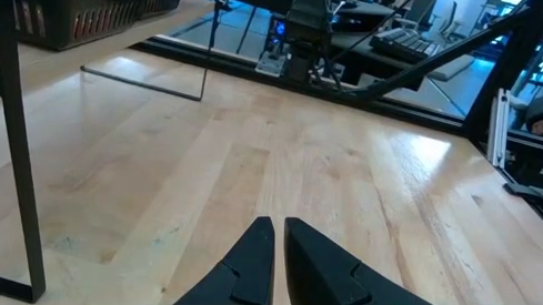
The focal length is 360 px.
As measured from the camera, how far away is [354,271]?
71mm

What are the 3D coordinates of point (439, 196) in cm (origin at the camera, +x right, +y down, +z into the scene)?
(22.3, 6.0, 49.6)

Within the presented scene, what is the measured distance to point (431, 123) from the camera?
75.0 cm

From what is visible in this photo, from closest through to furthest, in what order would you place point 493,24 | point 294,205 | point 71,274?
point 71,274
point 294,205
point 493,24

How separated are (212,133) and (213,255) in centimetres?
22.8

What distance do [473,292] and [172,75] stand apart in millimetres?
558

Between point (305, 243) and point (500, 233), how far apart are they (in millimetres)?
458

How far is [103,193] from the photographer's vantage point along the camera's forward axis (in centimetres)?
33.0

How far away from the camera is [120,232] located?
293mm

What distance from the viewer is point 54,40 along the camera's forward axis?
7.28 inches

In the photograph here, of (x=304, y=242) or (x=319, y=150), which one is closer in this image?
(x=304, y=242)

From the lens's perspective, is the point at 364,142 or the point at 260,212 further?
the point at 364,142

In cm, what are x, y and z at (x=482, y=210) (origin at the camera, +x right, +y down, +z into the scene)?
(27.7, 7.7, 49.1)

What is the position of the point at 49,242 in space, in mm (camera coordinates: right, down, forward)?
(-173, 70, 264)

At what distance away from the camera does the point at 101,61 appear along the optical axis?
2.073ft

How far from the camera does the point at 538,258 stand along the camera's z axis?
42.1 centimetres

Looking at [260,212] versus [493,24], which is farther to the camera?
[493,24]

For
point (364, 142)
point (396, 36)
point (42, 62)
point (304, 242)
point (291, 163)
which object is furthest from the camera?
point (396, 36)

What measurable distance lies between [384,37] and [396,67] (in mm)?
104

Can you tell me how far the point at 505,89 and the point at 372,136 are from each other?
28.5 cm

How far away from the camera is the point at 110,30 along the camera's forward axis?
235 mm

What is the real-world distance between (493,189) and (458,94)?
397 millimetres

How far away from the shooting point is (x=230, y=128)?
0.522 metres
